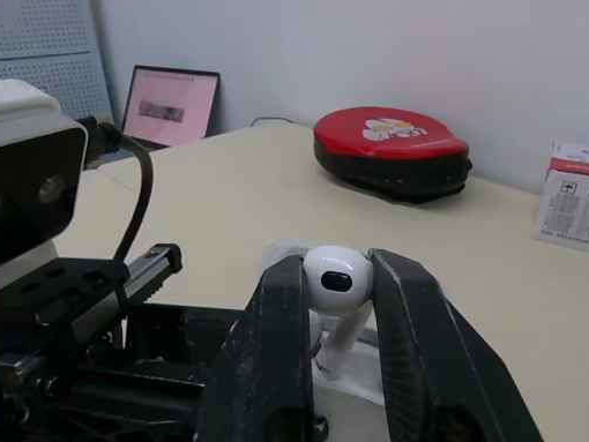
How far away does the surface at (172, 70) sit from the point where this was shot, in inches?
46.2

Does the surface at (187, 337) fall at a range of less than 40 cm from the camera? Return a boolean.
true

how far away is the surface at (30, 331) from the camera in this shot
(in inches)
5.1

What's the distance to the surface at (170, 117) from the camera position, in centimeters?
115.7

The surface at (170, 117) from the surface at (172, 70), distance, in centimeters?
12.7

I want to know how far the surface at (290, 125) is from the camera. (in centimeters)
92.3

